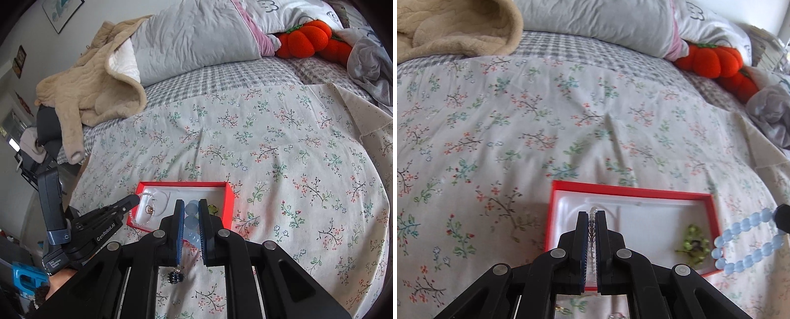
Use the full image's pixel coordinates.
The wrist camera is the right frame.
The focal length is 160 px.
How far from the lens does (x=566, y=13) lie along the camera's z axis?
0.451 m

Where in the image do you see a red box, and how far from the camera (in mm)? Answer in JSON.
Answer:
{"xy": [712, 214], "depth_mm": 173}

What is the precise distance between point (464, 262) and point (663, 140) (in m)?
0.363

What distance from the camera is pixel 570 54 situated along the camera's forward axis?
0.375m

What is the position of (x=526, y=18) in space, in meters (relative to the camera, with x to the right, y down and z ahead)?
(-0.215, -0.460, 0.439)

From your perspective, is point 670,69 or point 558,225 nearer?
point 558,225

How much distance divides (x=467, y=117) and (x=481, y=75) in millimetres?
102

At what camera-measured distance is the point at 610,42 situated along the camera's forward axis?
581 mm

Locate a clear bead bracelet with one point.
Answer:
[592,238]

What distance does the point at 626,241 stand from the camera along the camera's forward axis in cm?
16.1

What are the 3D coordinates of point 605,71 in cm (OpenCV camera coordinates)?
(2.6, -18.5, 35.8)

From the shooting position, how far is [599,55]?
430 millimetres

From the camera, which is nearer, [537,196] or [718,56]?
[537,196]

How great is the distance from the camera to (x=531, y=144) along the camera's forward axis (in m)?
0.253

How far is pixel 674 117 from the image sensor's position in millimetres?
377

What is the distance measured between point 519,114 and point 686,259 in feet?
1.062

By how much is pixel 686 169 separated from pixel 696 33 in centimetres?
69.4

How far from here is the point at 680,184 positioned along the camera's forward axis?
0.847 feet

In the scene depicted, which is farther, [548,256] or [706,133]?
[706,133]
